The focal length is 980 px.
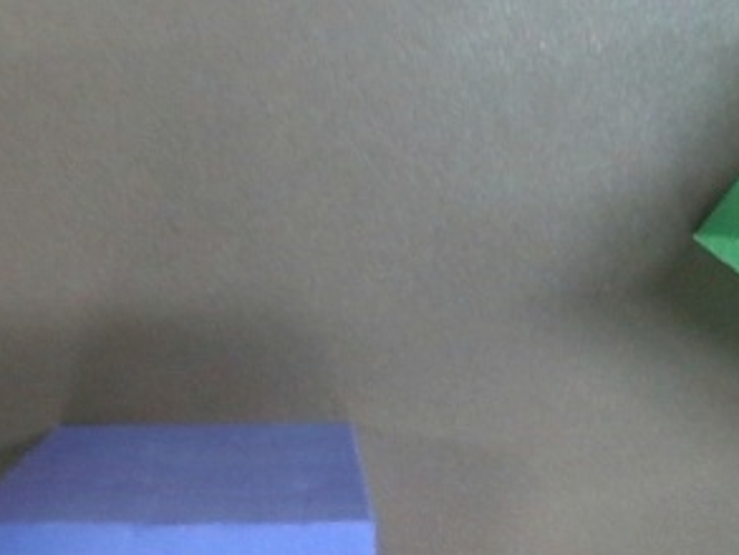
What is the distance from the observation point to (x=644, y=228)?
0.641 feet

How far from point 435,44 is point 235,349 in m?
0.070

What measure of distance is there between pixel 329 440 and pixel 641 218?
0.246ft

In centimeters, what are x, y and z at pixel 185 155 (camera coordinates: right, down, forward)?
(-3.5, -2.3, 18.8)

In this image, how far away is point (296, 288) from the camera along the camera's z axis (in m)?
0.192

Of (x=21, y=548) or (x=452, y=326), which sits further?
(x=452, y=326)

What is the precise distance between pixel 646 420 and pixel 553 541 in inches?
1.23

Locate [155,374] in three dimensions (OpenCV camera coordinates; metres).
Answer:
(-0.043, 0.019, 0.191)

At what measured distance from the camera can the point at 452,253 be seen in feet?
0.634

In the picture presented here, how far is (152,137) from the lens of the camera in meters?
0.188

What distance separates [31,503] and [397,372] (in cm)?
8.1

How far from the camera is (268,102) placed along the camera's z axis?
18.8 cm

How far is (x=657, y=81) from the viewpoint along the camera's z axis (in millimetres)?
194

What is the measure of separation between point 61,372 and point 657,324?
11.9cm

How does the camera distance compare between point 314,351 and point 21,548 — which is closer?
point 21,548

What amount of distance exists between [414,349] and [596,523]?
53 mm

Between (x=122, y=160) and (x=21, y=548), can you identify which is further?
(x=122, y=160)

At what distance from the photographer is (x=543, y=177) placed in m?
0.193

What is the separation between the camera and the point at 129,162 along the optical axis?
0.188m

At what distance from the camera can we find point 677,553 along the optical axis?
20.2cm

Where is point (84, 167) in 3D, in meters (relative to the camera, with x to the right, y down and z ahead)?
(-0.055, -0.021, 0.187)
